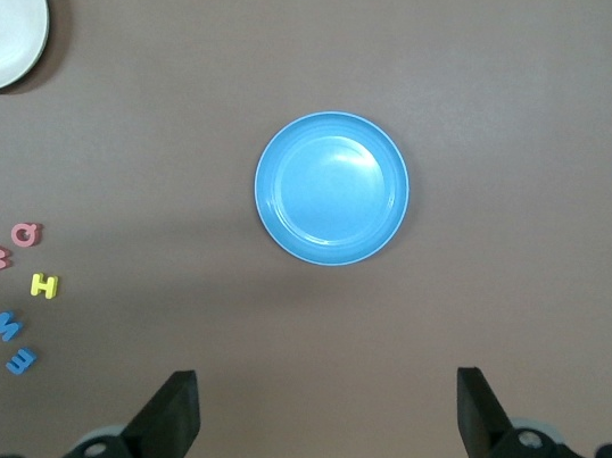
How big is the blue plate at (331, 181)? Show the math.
True size: about 19.8 cm
Opposite edges: (331, 111), (331, 265)
Size in pixels = 265 - 111 = 154 px
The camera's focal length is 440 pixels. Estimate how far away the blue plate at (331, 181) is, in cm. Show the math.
Depth = focal length * true size / size in pixels = 440 * 19.8 / 154 = 56.6 cm
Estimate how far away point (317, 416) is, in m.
0.63
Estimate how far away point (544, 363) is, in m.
0.61
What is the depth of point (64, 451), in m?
0.64
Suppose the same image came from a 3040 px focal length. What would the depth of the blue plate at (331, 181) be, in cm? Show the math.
Depth = focal length * true size / size in pixels = 3040 * 19.8 / 154 = 390.9 cm
